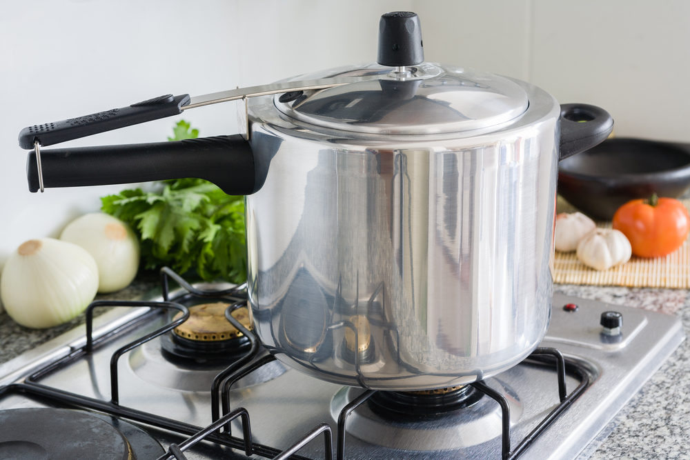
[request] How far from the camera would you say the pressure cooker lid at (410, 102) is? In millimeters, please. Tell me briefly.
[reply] Depth: 820 millimeters.
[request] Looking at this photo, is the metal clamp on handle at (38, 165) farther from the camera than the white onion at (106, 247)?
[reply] No.
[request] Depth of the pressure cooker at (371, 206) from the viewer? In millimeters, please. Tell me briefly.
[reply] Looks like 795 millimeters.
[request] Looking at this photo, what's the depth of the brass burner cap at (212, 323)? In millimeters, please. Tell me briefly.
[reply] The brass burner cap at (212, 323) sits about 1050 millimeters away.
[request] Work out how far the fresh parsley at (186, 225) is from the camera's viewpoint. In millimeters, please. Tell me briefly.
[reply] The depth is 1177 millimeters.
